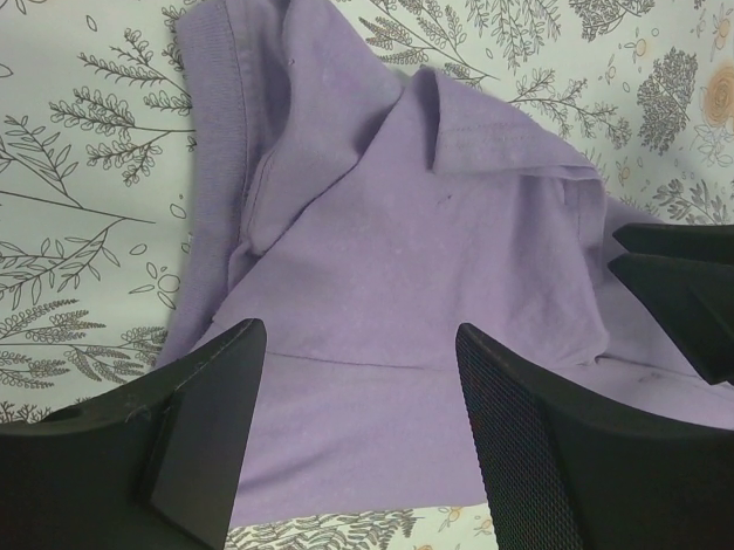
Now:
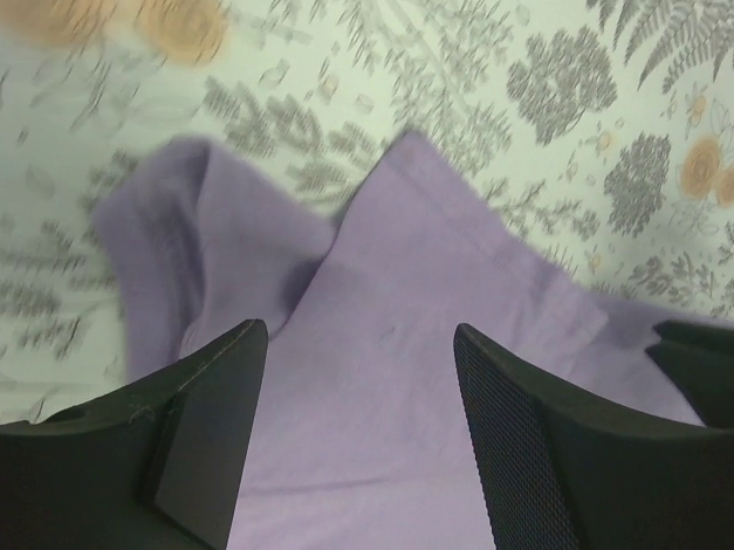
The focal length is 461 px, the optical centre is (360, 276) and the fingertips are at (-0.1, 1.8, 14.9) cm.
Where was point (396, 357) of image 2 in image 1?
[450, 227]
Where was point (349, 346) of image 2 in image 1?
[408, 208]
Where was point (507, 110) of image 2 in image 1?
out of view
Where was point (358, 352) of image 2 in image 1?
[416, 216]
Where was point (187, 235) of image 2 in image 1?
[266, 65]
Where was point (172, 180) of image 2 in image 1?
out of view
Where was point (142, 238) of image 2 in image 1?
[223, 60]
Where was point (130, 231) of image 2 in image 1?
[213, 51]
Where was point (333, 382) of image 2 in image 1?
[389, 245]
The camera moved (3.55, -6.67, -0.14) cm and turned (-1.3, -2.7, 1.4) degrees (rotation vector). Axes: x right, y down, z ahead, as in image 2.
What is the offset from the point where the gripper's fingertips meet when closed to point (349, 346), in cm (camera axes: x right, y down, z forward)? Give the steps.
In image 1: (408, 208)
Lens distortion: small
Corrected for the turn = (408, 208) rotated by (1.3, 2.7, -1.4) degrees = (428, 195)
Parallax in y = 195 - 346 = -151 px
Pixels from centre = 195 - 276 = -81 px
Depth = (focal length * move down - pixels from centre * move ahead) / parallax = (461 * (-6.67) - (-81) * (-0.14)) / (-151) = (-3074.87 - 11.34) / (-151) = -3086.21 / (-151) = 20.4 cm
Right of the camera = (x - centre x) * depth / focal length = (349 - 360) * 20.4 / 461 = -0.5 cm
Down from the camera = (y - centre y) * depth / focal length = (346 - 276) * 20.4 / 461 = 3.1 cm
From the fingertips = (right, down, depth) - fingertips = (-0.5, 3.1, 20.4) - (-0.1, 1.8, 14.9) = (-0.4, 1.3, 5.5) cm
Between the fingers? no
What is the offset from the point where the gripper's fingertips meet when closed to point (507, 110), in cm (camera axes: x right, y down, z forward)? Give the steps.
In image 1: out of view, so can't triangulate
Estimated depth ≈ 22.0 cm
Right of the camera = (x - centre x) * depth / focal length = (507 - 360) * 22.0 / 461 = 7.0 cm
Down from the camera = (y - centre y) * depth / focal length = (110 - 276) * 22.0 / 461 = -7.9 cm
From the fingertips = (right, down, depth) - fingertips = (7.0, -7.9, 22.0) - (-0.1, 1.8, 14.9) = (7.1, -9.7, 7.1) cm
Between the fingers? no
